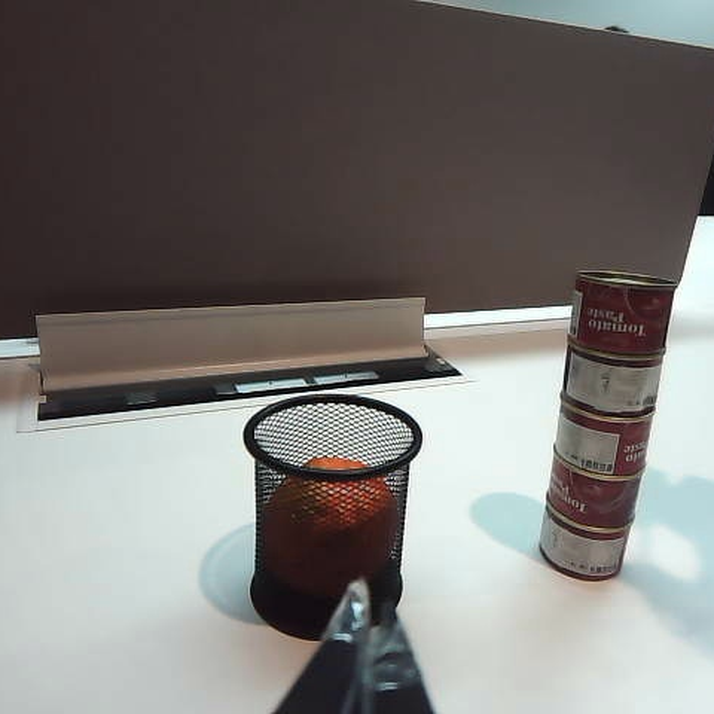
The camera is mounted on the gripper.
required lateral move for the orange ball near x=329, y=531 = left
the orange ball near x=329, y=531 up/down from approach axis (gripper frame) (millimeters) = down: 152
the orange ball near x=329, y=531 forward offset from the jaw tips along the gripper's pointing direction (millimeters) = 180
